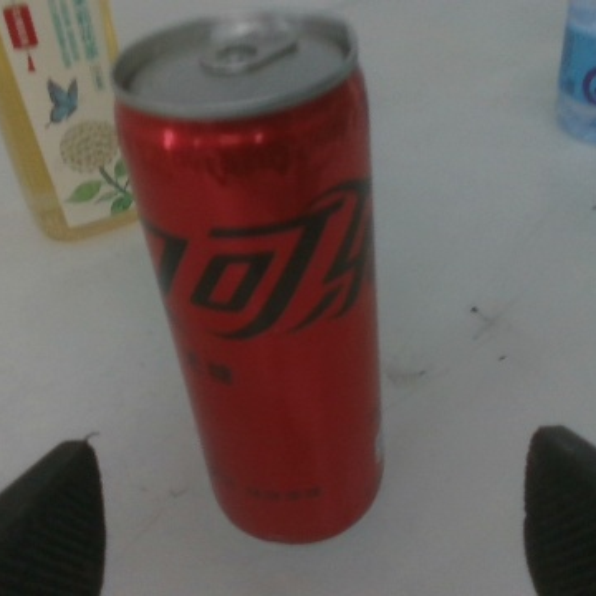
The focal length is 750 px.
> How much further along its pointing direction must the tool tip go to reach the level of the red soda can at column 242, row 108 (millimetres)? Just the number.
50
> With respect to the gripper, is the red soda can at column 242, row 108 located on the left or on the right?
left
